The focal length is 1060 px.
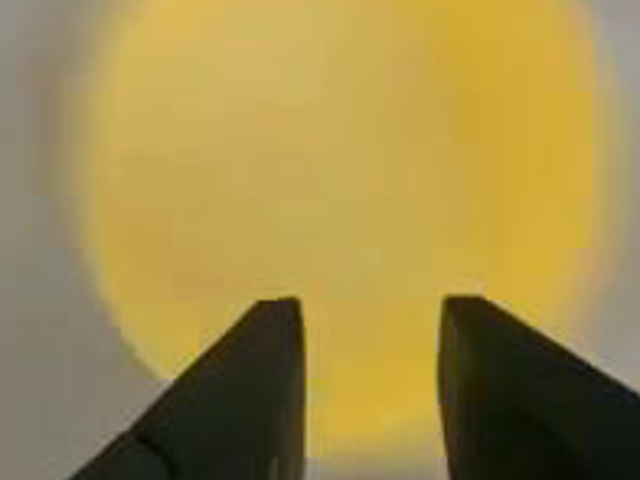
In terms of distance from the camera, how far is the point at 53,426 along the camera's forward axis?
220 millimetres

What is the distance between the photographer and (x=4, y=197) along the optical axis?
0.211 metres

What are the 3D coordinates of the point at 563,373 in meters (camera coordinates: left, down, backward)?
(-0.019, 0.011, -0.087)

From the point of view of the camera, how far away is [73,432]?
222 mm

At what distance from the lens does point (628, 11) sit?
0.891 ft

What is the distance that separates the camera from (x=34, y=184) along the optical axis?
0.701ft

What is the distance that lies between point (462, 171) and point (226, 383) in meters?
0.147

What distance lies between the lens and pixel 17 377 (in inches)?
8.50

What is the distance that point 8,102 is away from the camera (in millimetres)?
210

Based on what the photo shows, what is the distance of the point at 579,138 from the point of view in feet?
0.730

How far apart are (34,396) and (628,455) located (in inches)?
6.56

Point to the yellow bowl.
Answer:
(337, 142)

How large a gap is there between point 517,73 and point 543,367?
0.140 meters

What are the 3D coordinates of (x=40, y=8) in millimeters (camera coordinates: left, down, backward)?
(57, -47, -210)
